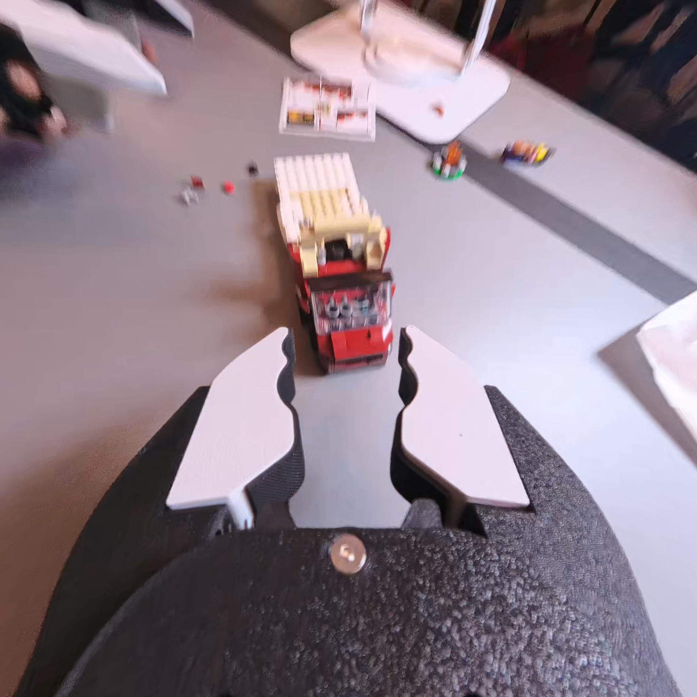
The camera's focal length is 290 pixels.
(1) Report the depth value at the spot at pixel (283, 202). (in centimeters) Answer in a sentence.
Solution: I'd estimate 22.6 cm.
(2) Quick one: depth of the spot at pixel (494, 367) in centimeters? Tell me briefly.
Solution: Around 22.0 cm.
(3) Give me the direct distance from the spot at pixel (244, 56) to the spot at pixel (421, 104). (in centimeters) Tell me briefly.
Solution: About 20.5 cm apart.
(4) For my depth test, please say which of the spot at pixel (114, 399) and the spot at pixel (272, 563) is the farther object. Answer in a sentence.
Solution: The spot at pixel (114, 399) is further away.
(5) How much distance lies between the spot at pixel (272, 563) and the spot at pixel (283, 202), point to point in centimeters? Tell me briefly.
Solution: Estimated: 23.4 cm.
